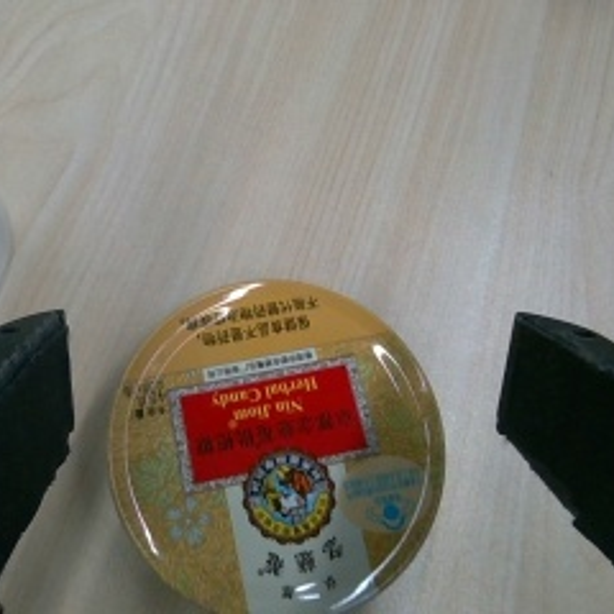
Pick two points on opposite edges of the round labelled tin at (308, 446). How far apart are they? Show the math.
Physical span ~ 6.9 cm
Endpoints: (111, 446), (443, 446)
Span in pixels = 443 - 111 = 332 px
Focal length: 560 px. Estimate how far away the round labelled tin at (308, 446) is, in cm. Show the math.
Distance = focal length * physical span / span in pixels = 560 * 6.9 / 332 = 11.6 cm
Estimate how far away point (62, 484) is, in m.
0.133
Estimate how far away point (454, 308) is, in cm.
15.1
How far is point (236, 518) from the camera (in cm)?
10.9
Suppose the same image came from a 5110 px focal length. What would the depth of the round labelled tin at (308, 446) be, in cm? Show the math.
Distance = focal length * physical span / span in pixels = 5110 * 6.9 / 332 = 106.2 cm
